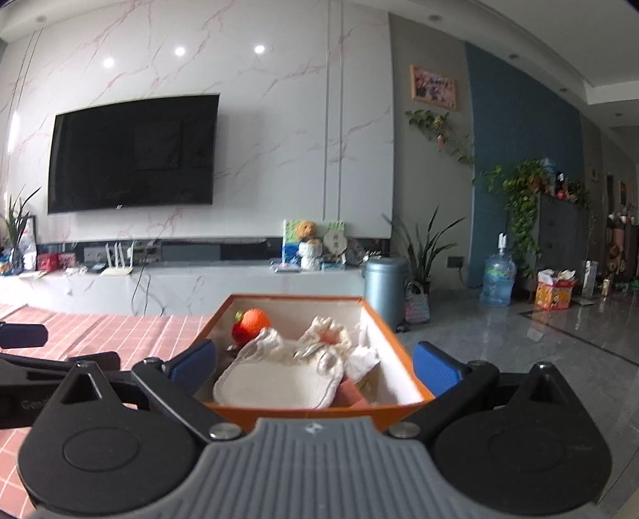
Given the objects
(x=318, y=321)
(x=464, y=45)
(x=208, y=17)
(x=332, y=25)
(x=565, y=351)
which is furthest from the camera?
(x=464, y=45)

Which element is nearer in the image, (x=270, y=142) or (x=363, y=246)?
(x=270, y=142)

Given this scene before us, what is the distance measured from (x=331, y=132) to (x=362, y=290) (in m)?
1.044

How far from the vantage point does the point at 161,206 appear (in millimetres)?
1708

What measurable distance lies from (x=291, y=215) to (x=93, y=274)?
1.299 meters

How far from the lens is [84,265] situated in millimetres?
1579

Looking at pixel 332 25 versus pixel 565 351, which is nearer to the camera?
pixel 565 351

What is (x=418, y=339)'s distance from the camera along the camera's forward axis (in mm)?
1587

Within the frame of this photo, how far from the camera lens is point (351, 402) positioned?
269mm

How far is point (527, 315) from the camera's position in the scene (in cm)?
191.4

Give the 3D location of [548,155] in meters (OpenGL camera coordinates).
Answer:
(2.438, 1.128, -2.438)

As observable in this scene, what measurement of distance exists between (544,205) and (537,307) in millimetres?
879

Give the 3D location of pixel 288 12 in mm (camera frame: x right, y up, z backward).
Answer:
(-218, 1802, -1669)

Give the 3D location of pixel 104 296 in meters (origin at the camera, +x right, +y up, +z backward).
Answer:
(-1.251, -0.204, -1.448)

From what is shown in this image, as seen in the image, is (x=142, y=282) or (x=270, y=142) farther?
(x=270, y=142)

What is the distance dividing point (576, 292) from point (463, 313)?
1678 mm

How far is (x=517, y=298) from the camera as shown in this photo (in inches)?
91.18

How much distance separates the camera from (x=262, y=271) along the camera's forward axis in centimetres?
173.4

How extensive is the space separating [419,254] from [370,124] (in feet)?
3.136

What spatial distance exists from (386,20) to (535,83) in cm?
184.7

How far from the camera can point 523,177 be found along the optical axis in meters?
2.110

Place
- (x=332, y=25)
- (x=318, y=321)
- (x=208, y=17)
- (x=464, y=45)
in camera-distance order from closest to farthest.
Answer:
(x=318, y=321)
(x=208, y=17)
(x=332, y=25)
(x=464, y=45)

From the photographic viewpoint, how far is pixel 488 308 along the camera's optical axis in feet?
6.793
